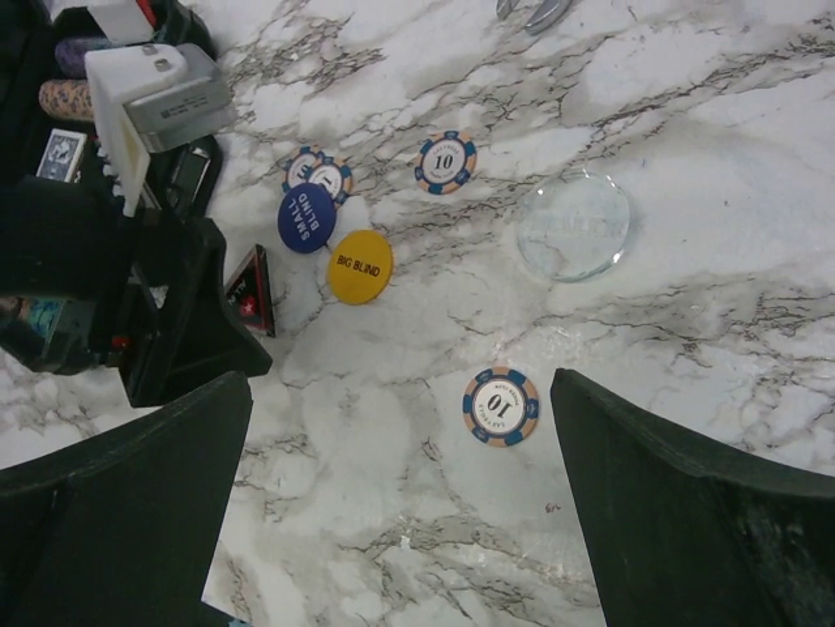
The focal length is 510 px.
**Is the arm lined up on the yellow disc at pixel (360, 267), give or take 1.9 in? Write 1 for yes and 0 for no.**
0

**In this picture, the chip at pixel (500, 399) is left of the gripper or right? Tell me briefly.**
Right, that's it.

**How far forward of the tool tip is the yellow disc at pixel (360, 267), along the tool axis (inches)? Tell me briefly.**
Looks like 5.8 in.

**Distance from the end of the fingers to the blue disc at pixel (308, 209), please. (Unit: inches) Tell me briefly.**
8.9 in.

**What's the depth of the chip at pixel (500, 399) in this frame (inches)? Tell me briefly.**
Estimated at 10.3 in.

